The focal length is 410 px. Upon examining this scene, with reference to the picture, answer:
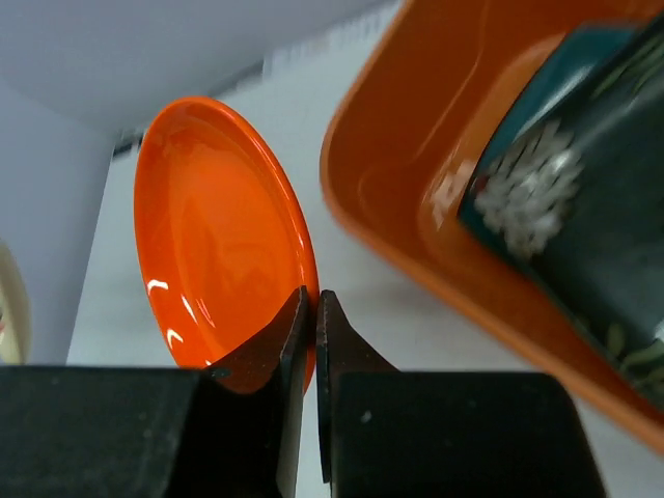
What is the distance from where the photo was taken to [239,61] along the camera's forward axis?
0.689 metres

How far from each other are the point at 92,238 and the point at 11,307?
0.650 m

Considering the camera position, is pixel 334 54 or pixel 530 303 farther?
pixel 334 54

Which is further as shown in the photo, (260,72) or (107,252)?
(107,252)

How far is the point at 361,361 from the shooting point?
8.3cm

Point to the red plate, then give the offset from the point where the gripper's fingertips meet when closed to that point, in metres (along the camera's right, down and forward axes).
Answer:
[212, 239], offset (-0.058, -0.025, 0.068)

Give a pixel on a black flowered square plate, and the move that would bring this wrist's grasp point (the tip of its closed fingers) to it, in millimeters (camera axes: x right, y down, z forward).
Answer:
(580, 197), offset (164, -53, 106)

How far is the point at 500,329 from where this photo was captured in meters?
0.202

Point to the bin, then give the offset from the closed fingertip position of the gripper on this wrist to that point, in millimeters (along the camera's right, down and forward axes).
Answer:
[416,135], offset (80, -121, 206)

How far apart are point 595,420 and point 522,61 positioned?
311 millimetres

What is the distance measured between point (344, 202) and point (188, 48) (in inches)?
21.61

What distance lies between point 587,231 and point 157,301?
267 millimetres

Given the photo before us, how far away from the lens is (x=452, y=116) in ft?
1.216

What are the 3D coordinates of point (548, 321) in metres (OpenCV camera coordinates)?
(0.158, 0.048, 0.296)

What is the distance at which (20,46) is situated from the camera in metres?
0.674

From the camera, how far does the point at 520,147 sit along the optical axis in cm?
28.4

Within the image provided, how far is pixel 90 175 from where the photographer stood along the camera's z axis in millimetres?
860

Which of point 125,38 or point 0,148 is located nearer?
point 125,38

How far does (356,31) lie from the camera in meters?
0.547

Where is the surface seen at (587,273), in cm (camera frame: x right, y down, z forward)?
(15.6, 1.1, 24.6)
